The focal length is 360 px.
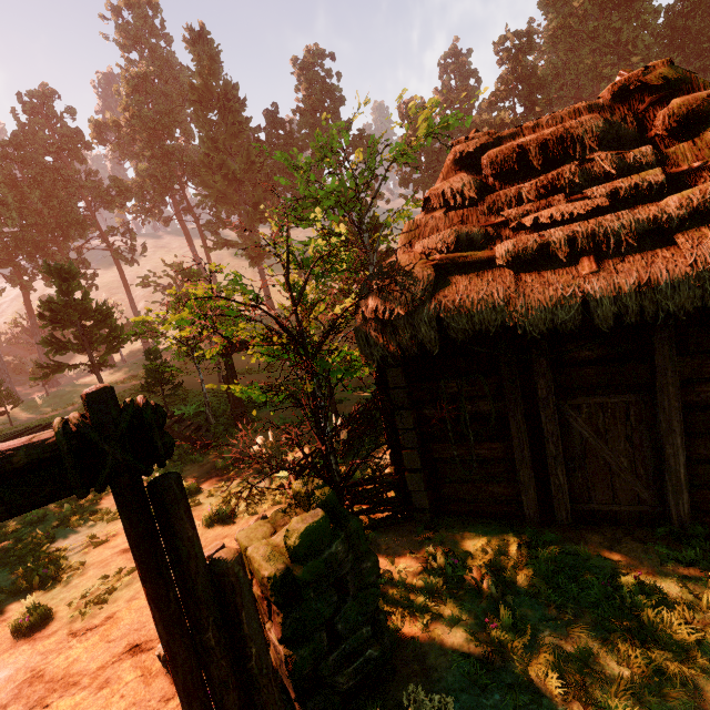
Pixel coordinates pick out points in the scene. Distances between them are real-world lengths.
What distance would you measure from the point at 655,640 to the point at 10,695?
7.63 m

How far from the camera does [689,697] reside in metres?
3.04

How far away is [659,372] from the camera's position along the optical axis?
459 cm

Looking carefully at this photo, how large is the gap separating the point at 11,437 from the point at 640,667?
16.5 meters

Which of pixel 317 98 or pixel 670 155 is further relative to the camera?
pixel 317 98

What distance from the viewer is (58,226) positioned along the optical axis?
3425 cm

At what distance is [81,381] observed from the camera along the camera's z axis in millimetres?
36781

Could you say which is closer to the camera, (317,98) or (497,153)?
(497,153)

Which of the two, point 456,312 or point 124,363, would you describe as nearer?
point 456,312

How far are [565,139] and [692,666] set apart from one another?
6.35 meters

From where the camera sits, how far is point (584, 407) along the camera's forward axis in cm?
519

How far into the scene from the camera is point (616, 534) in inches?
199

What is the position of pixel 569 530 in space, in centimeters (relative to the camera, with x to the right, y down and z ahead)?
(323, 264, 534)

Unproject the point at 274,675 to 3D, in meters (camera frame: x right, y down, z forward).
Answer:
(-0.62, 2.47, 2.74)

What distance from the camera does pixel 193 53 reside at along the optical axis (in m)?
39.9

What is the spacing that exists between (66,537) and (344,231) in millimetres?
9541

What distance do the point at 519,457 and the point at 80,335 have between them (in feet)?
80.1

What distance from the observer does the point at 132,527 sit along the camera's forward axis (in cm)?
221

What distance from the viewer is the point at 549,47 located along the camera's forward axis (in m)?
40.7

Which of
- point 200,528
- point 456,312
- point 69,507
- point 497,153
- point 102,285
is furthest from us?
point 102,285

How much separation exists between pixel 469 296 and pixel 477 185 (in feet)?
7.15

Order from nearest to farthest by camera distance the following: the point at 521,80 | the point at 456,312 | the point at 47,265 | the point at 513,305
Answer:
1. the point at 513,305
2. the point at 456,312
3. the point at 47,265
4. the point at 521,80

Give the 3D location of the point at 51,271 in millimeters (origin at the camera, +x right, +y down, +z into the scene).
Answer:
(-17227, -4756, 20156)
